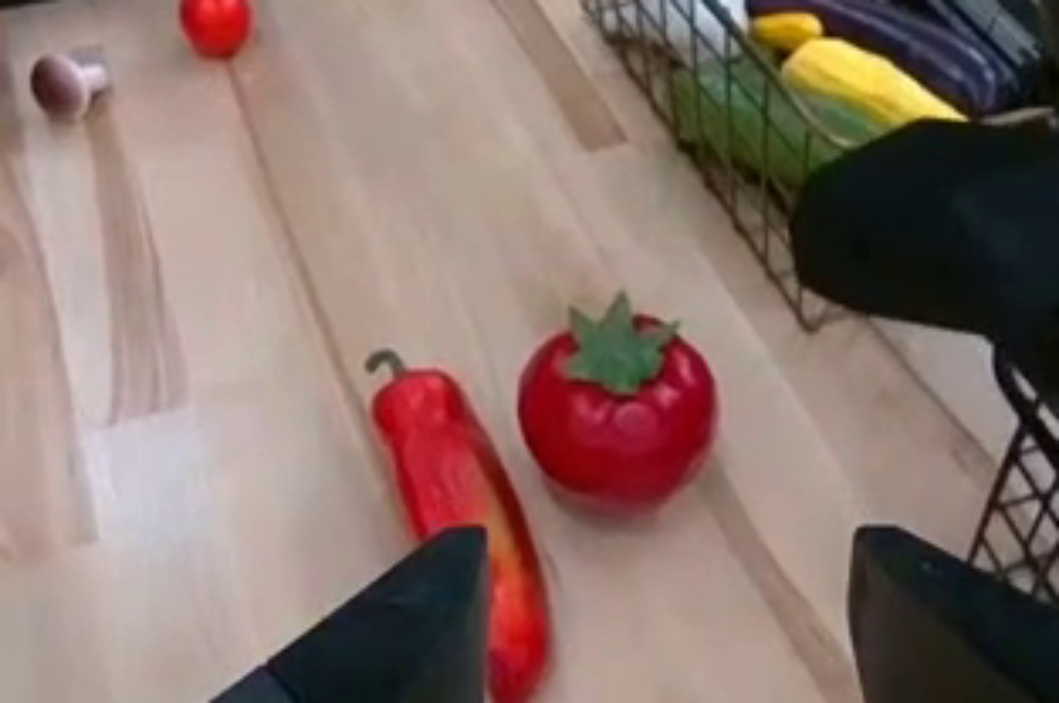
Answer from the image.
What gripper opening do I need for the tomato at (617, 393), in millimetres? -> 66
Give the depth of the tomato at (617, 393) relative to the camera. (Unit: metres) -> 0.359
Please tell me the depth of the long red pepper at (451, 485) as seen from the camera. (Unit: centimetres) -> 36.7
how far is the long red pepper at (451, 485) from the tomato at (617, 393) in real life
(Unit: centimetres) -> 6.3
